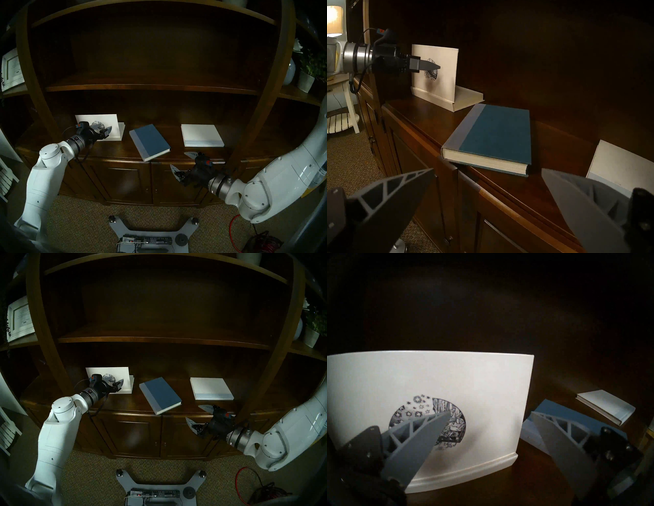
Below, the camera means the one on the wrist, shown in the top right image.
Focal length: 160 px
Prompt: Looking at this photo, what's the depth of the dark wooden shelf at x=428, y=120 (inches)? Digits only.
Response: 16.9

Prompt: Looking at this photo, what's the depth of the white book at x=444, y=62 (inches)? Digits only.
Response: 17.9

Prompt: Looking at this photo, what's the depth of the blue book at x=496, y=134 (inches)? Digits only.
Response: 13.1

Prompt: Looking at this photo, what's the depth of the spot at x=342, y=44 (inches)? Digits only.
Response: 11.5

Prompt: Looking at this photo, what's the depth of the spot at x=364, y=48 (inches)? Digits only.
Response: 12.8

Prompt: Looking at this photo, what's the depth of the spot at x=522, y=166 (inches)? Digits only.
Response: 10.6

